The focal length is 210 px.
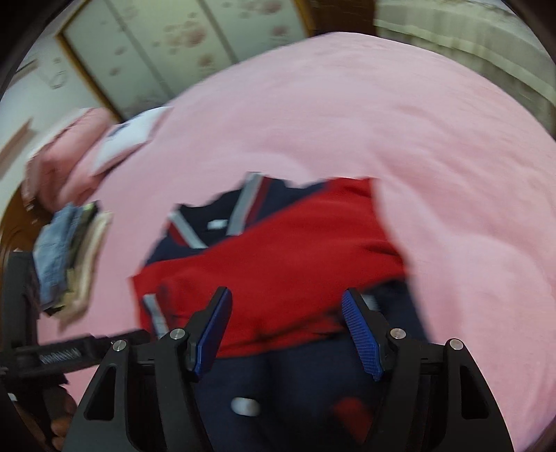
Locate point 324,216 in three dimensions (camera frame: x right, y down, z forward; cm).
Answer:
(3.0, -1.6, 15.7)

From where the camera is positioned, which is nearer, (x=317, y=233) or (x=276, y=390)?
(x=276, y=390)

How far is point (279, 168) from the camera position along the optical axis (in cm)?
23.6

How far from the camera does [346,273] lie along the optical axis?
0.131 meters

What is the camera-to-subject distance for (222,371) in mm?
118

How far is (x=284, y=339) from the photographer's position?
12.6 centimetres

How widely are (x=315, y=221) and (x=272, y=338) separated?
8.8 cm

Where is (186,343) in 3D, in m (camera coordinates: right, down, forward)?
(-0.037, 0.040, 0.067)

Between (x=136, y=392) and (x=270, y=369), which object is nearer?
(x=136, y=392)

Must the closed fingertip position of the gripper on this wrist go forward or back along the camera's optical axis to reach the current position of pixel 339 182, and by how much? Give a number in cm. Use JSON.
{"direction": "forward", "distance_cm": 4.5}

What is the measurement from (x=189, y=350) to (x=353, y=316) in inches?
2.89

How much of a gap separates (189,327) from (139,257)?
0.216 m

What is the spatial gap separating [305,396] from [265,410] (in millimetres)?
26

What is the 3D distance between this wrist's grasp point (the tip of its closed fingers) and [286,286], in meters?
0.009

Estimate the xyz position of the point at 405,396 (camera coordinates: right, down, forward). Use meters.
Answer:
(0.035, 0.045, 0.041)

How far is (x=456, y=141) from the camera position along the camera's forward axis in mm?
191

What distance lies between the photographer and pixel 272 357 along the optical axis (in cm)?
12.2

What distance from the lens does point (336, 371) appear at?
10.8 centimetres

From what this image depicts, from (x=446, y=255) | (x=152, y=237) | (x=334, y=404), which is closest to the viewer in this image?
(x=334, y=404)

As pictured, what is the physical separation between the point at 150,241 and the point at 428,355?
0.965 feet

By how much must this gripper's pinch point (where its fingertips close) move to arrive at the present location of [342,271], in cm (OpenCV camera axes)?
(3.6, -1.5, 0.2)

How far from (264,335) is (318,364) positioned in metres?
0.039

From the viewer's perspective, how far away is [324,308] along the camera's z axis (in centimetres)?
12.6

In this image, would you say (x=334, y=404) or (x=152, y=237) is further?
(x=152, y=237)

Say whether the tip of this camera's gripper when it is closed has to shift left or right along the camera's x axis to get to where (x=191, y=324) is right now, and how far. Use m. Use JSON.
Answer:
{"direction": "left", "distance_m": 0.039}

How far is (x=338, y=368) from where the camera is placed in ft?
0.355

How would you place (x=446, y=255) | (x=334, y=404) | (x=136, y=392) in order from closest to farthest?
(x=136, y=392) < (x=334, y=404) < (x=446, y=255)
